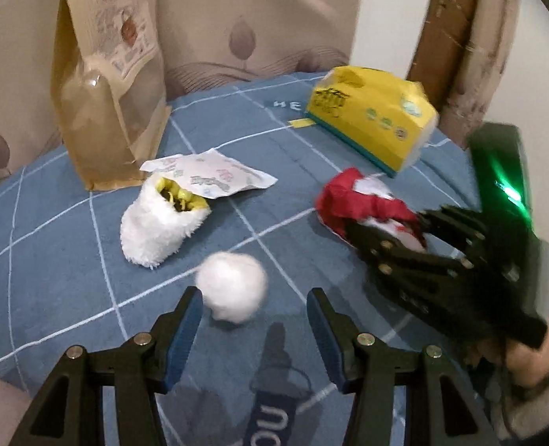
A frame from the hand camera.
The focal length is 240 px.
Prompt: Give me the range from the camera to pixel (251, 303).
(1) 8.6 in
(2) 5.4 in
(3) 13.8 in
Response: 2

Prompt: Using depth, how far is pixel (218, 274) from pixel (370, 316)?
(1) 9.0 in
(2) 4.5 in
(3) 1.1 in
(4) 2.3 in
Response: 2

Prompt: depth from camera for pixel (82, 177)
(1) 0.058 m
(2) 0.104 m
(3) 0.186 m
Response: 3

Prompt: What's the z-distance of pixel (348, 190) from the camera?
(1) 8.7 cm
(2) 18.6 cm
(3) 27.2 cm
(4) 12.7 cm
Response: 2

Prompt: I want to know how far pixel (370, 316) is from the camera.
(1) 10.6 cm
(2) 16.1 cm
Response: 2

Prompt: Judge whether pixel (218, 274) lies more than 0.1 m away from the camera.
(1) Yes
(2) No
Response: 1

